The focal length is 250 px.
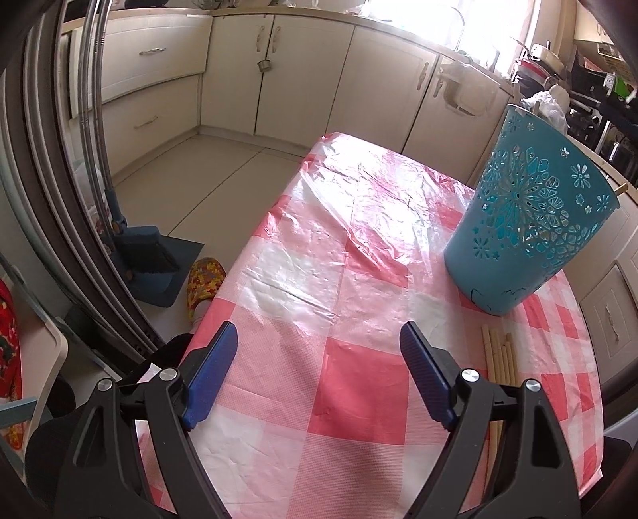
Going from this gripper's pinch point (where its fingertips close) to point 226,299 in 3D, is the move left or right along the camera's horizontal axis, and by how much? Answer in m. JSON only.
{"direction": "left", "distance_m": 0.052}

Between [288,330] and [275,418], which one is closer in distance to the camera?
[275,418]

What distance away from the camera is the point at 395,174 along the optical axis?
0.311 meters

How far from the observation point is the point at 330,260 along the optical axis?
0.582 ft

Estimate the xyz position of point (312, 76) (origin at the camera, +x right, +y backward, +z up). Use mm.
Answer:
(-20, -871, 815)

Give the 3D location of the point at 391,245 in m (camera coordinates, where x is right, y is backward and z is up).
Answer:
(0.064, -0.207, 0.012)

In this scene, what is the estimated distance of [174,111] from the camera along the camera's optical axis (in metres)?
0.903

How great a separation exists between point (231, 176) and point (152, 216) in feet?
1.276

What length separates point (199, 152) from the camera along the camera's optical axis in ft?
3.506

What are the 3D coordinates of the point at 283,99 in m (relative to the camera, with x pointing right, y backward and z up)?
(-0.161, -0.981, 0.758)

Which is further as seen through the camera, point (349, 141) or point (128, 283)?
point (128, 283)

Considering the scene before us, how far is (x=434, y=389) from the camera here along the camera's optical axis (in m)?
0.074

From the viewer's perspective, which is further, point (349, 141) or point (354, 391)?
point (349, 141)

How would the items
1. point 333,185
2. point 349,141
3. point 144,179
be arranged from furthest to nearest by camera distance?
point 144,179 > point 349,141 > point 333,185

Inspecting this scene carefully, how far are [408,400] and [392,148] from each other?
112.6cm

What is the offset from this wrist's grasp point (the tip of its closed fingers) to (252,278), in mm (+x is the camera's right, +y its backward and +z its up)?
(-40, -19, 23)

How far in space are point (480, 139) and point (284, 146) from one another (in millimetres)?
973

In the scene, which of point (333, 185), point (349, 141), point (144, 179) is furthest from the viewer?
point (144, 179)

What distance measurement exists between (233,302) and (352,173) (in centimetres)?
21.0

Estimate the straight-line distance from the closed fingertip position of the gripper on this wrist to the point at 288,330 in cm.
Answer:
1.6

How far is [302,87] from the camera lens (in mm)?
921

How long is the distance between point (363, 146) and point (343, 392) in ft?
1.130

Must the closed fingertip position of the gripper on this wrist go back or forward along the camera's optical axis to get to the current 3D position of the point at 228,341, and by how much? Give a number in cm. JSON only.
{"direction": "back", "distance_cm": 2.6}

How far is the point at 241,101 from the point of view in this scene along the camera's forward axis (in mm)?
1020

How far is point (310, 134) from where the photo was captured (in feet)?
3.570

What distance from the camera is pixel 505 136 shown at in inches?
4.95

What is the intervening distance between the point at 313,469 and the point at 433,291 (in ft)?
0.510
